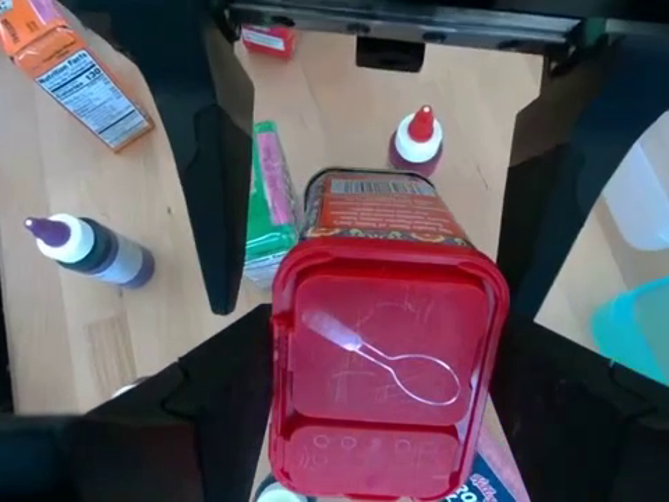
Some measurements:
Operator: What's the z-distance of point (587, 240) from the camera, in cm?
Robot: It's roughly 35.0 centimetres from the lens.
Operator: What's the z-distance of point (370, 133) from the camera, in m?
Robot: That's 0.380 metres.
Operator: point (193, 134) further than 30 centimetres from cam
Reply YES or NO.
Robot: NO
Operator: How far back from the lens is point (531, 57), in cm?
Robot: It's 38.9 centimetres away.
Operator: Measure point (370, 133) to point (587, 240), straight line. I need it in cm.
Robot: The distance is about 19.3 centimetres.
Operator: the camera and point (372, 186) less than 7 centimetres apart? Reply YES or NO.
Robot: NO
